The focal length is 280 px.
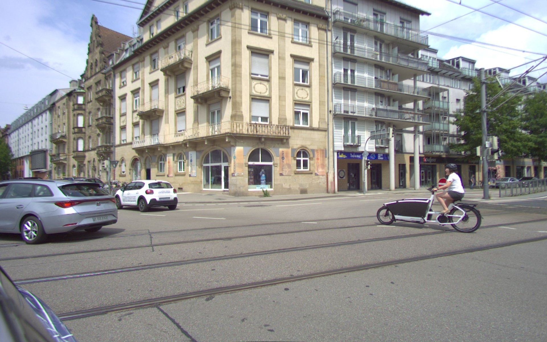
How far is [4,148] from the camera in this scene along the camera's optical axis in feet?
241

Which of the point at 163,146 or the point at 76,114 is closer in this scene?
the point at 163,146

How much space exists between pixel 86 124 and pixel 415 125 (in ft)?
151

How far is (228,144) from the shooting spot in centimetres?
2239

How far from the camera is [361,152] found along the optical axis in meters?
27.7

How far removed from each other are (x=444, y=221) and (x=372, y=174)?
27266 mm

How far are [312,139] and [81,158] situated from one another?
38.1 meters

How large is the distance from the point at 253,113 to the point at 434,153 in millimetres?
25824

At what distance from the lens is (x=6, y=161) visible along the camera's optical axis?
72.6 metres

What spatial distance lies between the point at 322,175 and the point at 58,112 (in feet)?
174

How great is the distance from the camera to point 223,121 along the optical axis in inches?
901

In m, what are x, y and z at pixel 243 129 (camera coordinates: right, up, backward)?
(-1.98, 3.01, -21.63)

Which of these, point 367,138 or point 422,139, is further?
point 422,139

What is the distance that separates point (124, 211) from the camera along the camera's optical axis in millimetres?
7063

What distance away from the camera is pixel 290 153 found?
23751mm

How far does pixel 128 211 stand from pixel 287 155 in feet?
56.9

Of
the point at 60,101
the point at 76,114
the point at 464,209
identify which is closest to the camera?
the point at 464,209

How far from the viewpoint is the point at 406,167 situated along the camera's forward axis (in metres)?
35.5

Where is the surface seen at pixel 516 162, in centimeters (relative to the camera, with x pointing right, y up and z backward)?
(4014, 120, -4619)

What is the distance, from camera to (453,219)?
7.41 meters

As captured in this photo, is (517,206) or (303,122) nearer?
(517,206)

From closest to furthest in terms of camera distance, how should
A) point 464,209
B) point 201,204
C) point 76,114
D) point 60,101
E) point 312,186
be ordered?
1. point 464,209
2. point 201,204
3. point 312,186
4. point 76,114
5. point 60,101

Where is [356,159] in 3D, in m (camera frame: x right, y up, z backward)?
(9.84, 1.13, -32.08)
